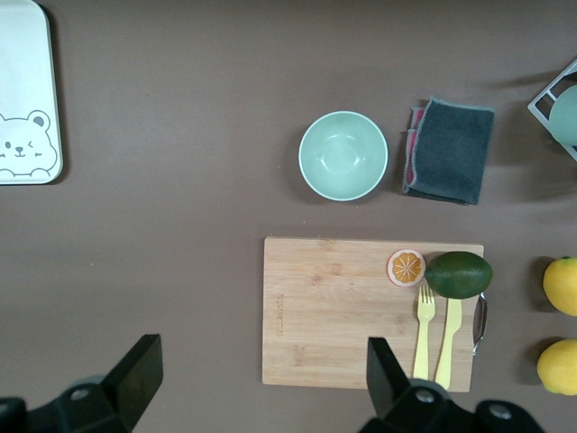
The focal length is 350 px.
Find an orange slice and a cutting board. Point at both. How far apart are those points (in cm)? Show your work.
Orange slice: pixel (406, 266), depth ≈ 52.0 cm
Cutting board: pixel (331, 297), depth ≈ 53.4 cm
Difference in the image plane ≈ 12.0 cm
Depth difference = 53.4 - 52.0 = 1.4 cm
Straight-line distance = √(difference in the image plane² + depth difference²) = √(12.0² + 1.4²) = 12.1 cm
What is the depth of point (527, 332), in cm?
54.4
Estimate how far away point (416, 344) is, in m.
0.538
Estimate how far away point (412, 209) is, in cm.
52.8
